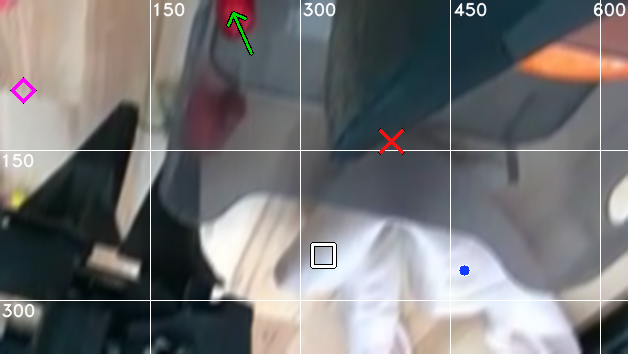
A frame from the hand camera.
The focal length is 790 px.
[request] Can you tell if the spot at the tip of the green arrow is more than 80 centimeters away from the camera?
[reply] No
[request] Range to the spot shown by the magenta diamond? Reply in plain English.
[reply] Looks like 40.2 centimeters.
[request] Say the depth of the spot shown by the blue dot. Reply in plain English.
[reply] 41.1 centimeters from the camera.
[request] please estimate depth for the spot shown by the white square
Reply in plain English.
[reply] Looks like 41.9 centimeters.
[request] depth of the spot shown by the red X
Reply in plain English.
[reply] 40.9 centimeters or so.
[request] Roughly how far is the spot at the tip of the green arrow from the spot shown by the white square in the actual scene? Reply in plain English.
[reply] Somewhere around 14.4 centimeters.
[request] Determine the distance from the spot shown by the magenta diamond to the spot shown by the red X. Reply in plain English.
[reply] Just about 19.2 centimeters.
